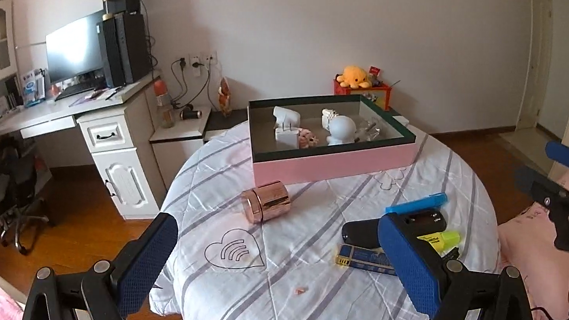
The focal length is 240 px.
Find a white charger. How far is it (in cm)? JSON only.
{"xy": [286, 136], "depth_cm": 40.6}
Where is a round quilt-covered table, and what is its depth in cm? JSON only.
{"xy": [282, 299], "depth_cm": 20.2}
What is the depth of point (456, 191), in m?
0.31
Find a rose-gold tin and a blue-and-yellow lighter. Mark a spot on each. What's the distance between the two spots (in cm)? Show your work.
Rose-gold tin: at (267, 207), depth ≈ 28.6 cm
Blue-and-yellow lighter: at (364, 258), depth ≈ 22.8 cm
Gap in the image plane ≈ 11.5 cm
Depth gap = 28.6 - 22.8 = 5.8 cm
Distance = sqrt(gap in the image plane^2 + depth gap^2) = sqrt(11.5^2 + 5.8^2) = 12.9 cm
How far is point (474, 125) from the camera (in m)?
1.85
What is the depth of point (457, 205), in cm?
28.4
